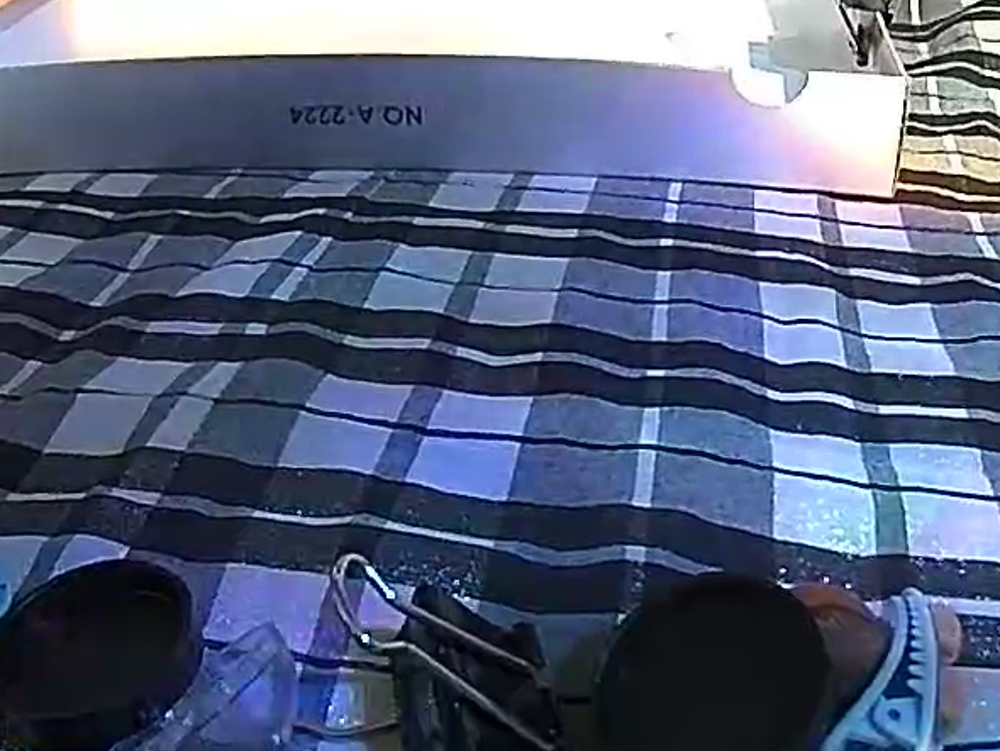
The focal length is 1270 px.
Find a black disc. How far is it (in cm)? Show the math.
Location: (716, 668)
Opposite edges: (597, 691), (826, 691)
Size in pixels = 826 - 597 = 229 px
True size ≈ 3.1 cm
Depth = focal length · true size / size in pixels = 1270 · 3.1 / 229 = 17.2 cm
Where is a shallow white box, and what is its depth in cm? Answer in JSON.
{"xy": [85, 94], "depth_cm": 32.3}
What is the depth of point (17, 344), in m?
0.259
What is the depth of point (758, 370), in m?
0.257
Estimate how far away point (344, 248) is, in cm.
29.2
